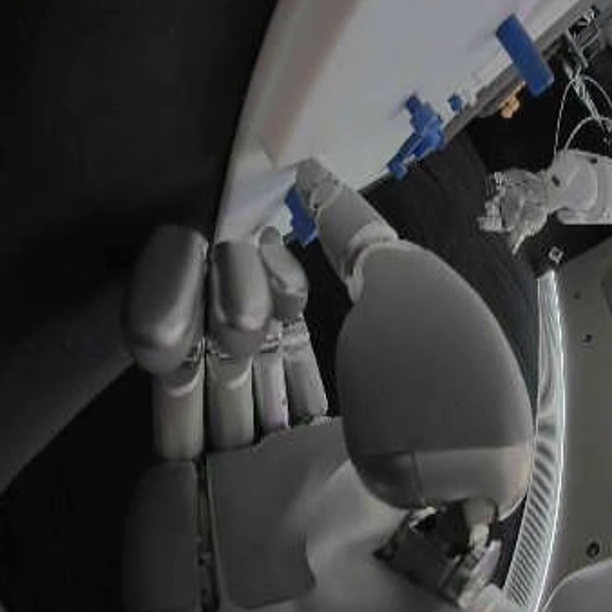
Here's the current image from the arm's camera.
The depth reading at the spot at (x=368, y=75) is 5.4 centimeters.
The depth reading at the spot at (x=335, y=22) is 3.2 centimeters.
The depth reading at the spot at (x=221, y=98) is 5.9 centimeters.
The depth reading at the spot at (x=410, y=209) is 109.5 centimeters.
